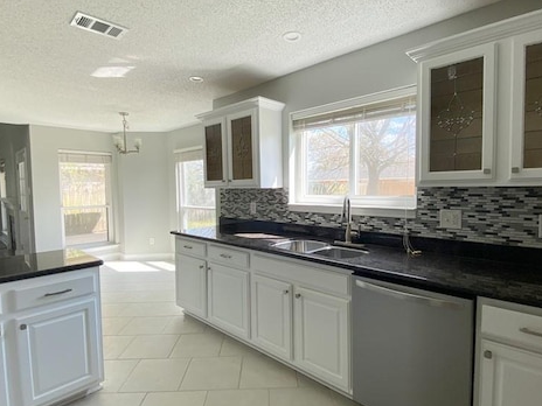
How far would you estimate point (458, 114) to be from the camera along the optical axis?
1.77 metres

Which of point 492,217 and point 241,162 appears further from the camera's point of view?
point 241,162

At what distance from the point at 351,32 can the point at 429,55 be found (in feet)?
2.12

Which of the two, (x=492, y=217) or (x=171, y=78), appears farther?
(x=171, y=78)

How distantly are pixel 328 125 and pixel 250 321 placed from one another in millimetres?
1838

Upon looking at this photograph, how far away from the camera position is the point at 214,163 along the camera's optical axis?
11.7 ft

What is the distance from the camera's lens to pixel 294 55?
8.74 feet

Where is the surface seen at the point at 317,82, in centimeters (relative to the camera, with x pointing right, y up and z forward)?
(43, 112, 287)

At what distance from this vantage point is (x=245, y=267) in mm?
2538

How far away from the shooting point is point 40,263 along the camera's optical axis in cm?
200

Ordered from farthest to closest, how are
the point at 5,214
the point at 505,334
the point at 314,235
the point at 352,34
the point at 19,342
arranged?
the point at 5,214 > the point at 314,235 > the point at 352,34 > the point at 19,342 > the point at 505,334

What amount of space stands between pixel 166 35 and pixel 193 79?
0.96 meters

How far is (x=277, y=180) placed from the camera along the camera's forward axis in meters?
3.13

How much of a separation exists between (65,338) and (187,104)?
10.2 feet

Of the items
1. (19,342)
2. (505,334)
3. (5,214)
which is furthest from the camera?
(5,214)

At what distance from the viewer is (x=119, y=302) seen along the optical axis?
12.6 ft

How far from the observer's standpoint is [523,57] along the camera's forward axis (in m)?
1.54

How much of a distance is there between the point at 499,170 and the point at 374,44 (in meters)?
1.40

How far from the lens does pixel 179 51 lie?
100 inches

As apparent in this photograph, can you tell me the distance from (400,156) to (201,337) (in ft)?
7.70

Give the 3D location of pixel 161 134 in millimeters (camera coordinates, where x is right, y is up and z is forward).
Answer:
(-2140, 1348, 6185)

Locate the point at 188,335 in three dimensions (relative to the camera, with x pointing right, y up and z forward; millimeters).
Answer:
(-769, -1241, 2938)

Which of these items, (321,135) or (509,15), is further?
(321,135)
